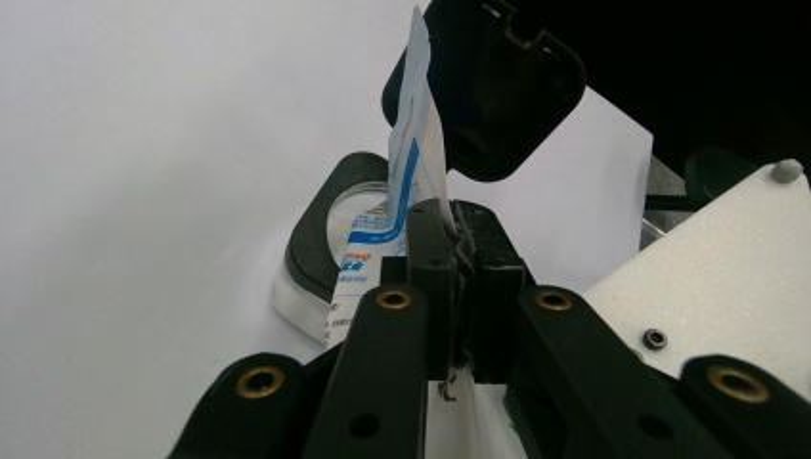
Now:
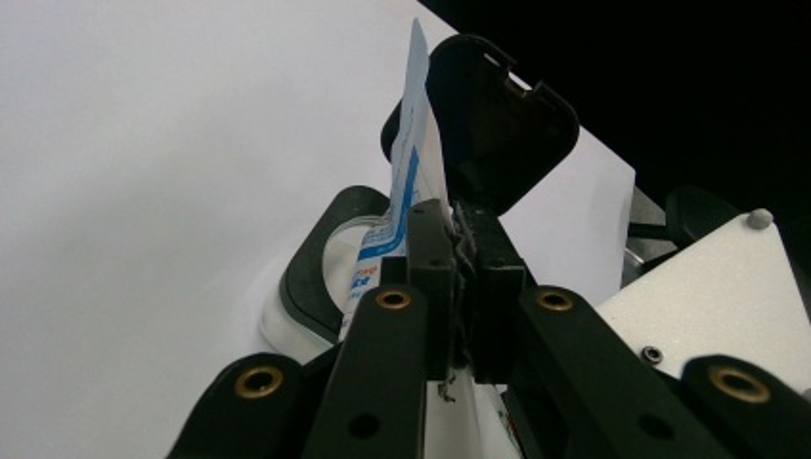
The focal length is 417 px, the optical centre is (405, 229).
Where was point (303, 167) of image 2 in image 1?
[308, 141]
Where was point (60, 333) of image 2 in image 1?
[77, 308]
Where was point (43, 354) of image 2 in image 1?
[61, 328]
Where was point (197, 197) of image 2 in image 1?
[204, 174]
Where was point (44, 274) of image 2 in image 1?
[59, 252]
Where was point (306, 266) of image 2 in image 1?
[311, 232]
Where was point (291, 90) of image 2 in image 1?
[293, 64]
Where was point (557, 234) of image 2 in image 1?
[570, 201]
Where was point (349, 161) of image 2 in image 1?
[354, 134]
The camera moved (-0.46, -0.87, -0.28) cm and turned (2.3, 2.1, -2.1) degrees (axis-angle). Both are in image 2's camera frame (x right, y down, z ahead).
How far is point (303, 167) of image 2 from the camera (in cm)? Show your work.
Match in image 1: (308, 141)
Lens distortion: small
Corrected for the turn = (308, 141) rotated by (-2.3, -2.1, 2.1) degrees = (296, 154)
Disparity in y = 154 − 167 = -13 px
Pixels from centre = 154 − 229 = -75 px
Depth = (focal length × move down − pixels from centre × move ahead) / disparity = (417 × (-0.87) − (-75) × (-0.28)) / (-13) = (-362.79 − 21) / (-13) = -383.79 / (-13) = 29.5 cm
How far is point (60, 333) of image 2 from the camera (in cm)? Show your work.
Match in image 1: (77, 308)
Lens distortion: small
Corrected for the turn = (77, 308) rotated by (-2.3, -2.1, 2.1) degrees = (46, 315)
Disparity in y = 315 − 333 = -18 px
Pixels from centre = 315 − 229 = 86 px
Depth = (focal length × move down − pixels from centre × move ahead) / disparity = (417 × (-0.87) − 86 × (-0.28)) / (-18) = (-362.79 − (-24.08)) / (-18) = -338.71 / (-18) = 18.8 cm
